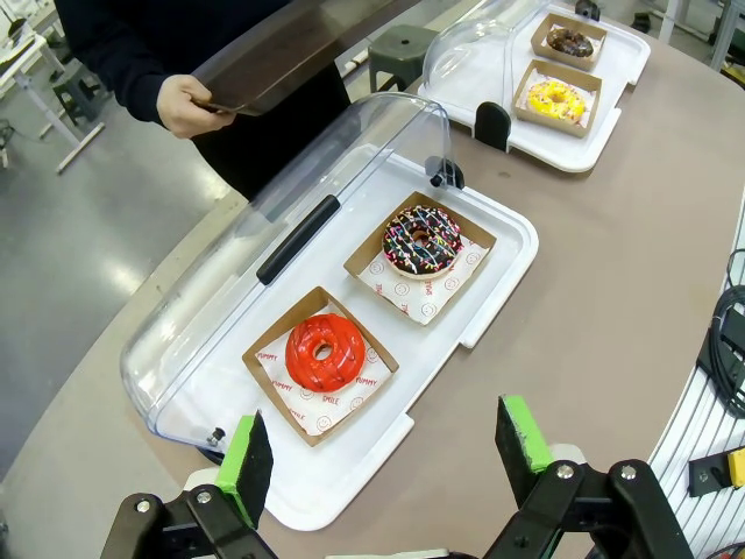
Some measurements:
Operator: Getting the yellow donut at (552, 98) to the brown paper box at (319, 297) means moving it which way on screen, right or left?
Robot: Left.
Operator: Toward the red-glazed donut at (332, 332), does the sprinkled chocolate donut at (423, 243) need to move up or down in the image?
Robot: Down.
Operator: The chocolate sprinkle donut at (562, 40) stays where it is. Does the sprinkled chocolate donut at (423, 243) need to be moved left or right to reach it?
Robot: Right.
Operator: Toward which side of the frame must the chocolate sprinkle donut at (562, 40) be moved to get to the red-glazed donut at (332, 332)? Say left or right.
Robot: Left.
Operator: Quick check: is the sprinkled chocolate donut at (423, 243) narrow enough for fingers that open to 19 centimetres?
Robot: Yes.
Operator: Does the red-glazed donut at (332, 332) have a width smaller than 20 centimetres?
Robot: Yes.
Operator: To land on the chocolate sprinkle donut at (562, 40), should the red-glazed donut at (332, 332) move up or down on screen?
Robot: Up.
